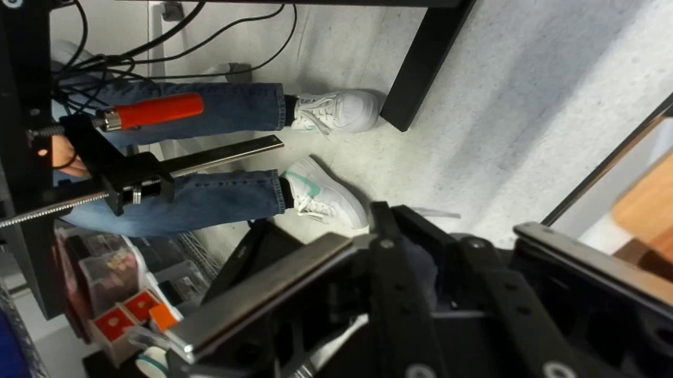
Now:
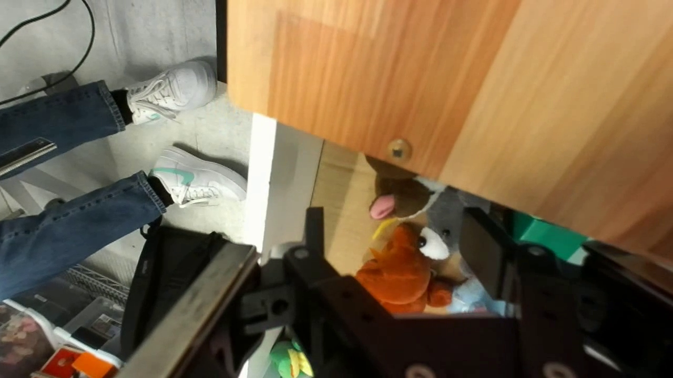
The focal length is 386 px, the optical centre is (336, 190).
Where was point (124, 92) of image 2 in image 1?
[294, 99]
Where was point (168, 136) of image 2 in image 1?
[308, 146]
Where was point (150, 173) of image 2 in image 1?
[283, 174]
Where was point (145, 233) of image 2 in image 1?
[251, 222]
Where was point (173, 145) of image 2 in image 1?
[310, 156]
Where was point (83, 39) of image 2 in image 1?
[275, 44]
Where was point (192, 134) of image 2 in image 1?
[331, 152]
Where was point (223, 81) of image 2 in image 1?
[385, 118]
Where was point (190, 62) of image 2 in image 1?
[360, 91]
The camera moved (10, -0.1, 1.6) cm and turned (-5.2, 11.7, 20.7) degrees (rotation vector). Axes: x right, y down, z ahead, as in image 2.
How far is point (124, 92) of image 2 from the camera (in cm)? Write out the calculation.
In image 1: (294, 99)
Lens distortion: small
Without the rotation = (294, 99) rotated by (5.2, -11.7, -20.7) degrees = (172, 93)
Disparity in x = 172 − 124 = 48 px
Pixels from centre = 172 − 336 = -164 px
Depth = (focal length × move right − pixels from centre × move ahead) ÷ disparity = (386 × 10 − (-164) × 1.6) ÷ 48 = (3860 − (-262.4)) ÷ 48 = 4122.4 ÷ 48 = 85.9 cm
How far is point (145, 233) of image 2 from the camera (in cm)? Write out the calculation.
In image 1: (251, 222)
Lens distortion: small
Without the rotation = (251, 222) rotated by (5.2, -11.7, -20.7) degrees = (178, 233)
Disparity in x = 178 − 145 = 33 px
Pixels from centre = 178 − 336 = -158 px
Depth = (focal length × move right − pixels from centre × move ahead) ÷ disparity = (386 × 10 − (-158) × 1.6) ÷ 33 = (3860 − (-252.8)) ÷ 33 = 4112.8 ÷ 33 = 124.6 cm
